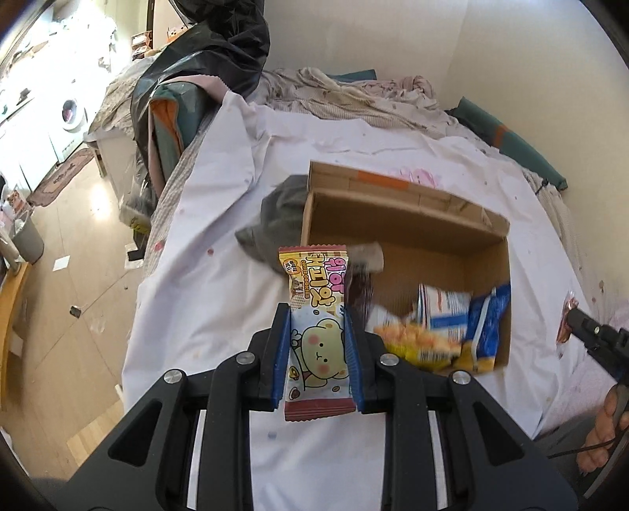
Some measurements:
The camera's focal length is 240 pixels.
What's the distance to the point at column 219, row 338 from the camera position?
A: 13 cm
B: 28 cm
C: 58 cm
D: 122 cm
B

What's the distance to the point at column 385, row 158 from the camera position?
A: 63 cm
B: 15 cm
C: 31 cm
A

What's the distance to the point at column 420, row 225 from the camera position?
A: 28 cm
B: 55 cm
A

